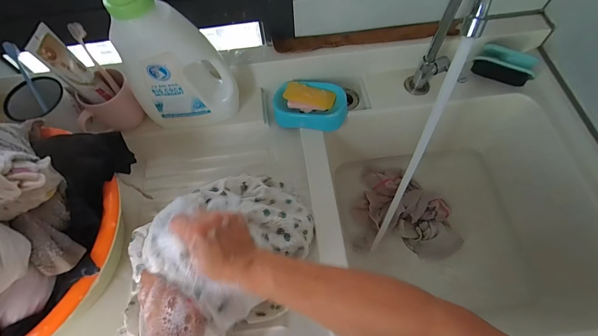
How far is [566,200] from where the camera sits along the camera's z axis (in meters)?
0.539

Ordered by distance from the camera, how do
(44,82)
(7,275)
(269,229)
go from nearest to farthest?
1. (7,275)
2. (269,229)
3. (44,82)

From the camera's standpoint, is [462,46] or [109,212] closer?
[462,46]

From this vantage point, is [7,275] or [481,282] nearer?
[7,275]

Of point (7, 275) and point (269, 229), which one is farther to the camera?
point (269, 229)

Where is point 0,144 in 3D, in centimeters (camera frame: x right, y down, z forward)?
(-37.9, -3.0, 37.8)

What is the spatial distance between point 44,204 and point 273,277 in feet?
0.989

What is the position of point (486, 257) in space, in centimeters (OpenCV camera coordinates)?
(42.5, 20.2, 67.6)

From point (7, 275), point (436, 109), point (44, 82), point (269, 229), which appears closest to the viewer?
point (7, 275)

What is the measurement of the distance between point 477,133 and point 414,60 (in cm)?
23.8

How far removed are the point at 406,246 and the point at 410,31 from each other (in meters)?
0.448

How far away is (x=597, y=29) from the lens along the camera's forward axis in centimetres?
52.2

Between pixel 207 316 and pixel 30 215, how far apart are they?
24.5cm

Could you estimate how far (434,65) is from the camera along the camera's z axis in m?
0.563

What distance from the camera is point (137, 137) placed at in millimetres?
579

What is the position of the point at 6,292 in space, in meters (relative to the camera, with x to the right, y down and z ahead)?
(-0.331, 0.141, 0.338)

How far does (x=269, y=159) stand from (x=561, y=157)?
546 mm

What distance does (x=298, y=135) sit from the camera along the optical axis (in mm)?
588

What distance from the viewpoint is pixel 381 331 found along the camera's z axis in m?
0.283

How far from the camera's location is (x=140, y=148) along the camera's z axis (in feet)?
1.892

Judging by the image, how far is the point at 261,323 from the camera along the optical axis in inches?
16.69

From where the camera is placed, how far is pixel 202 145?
0.594 m

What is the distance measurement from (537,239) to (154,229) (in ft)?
2.289
